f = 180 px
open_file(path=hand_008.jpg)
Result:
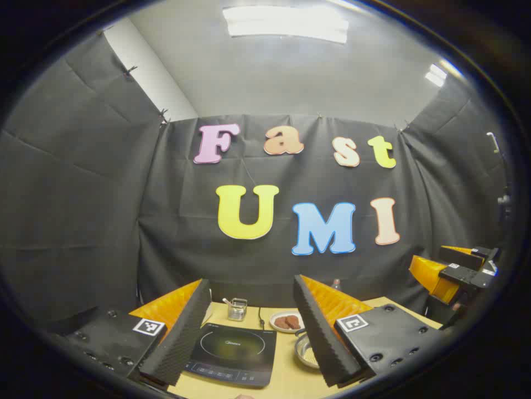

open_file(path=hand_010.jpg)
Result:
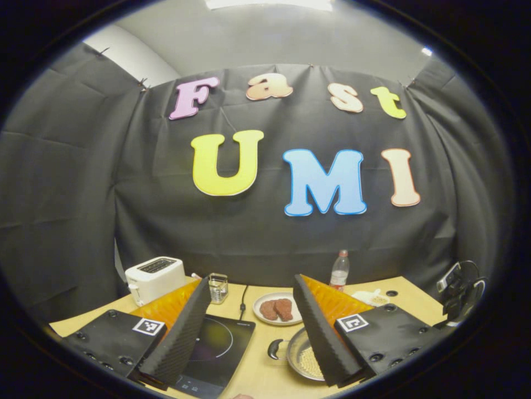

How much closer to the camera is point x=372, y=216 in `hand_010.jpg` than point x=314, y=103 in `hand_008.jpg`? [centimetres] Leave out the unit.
145.7
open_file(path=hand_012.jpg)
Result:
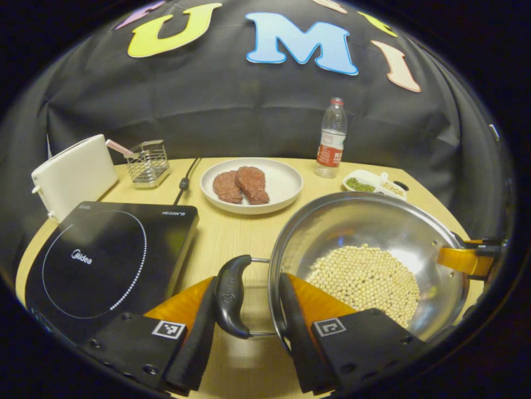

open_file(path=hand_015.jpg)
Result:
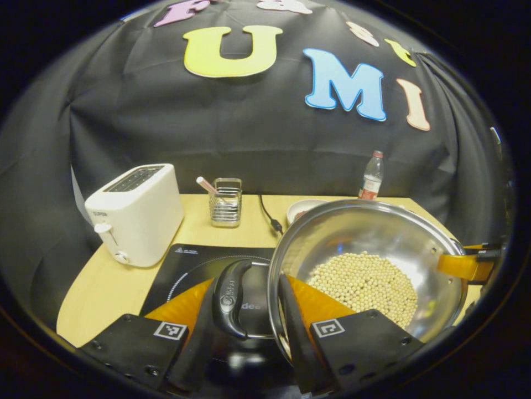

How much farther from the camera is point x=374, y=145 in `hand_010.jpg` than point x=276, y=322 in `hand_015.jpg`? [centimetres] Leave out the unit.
62.7
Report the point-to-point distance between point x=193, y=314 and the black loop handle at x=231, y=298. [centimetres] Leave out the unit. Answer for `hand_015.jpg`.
3.1
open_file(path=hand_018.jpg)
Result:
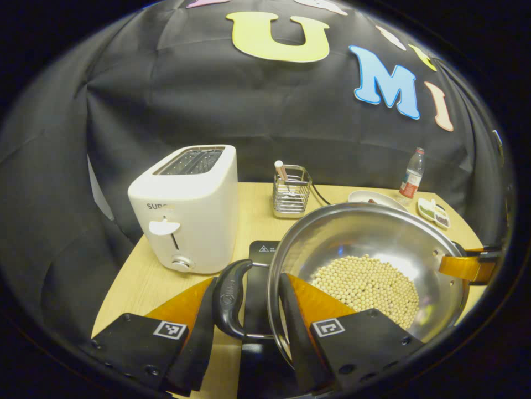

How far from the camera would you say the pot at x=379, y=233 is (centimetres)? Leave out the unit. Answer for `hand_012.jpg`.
23.8
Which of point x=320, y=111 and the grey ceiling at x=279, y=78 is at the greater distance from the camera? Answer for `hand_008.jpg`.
point x=320, y=111
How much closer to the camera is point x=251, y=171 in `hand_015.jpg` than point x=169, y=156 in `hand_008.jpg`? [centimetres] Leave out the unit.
49.1
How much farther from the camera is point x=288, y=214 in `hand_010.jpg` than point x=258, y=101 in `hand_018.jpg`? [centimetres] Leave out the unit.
31.1
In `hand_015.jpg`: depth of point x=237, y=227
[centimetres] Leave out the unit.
46.2
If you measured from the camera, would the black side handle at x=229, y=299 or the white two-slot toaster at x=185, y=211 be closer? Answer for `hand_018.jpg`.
black side handle
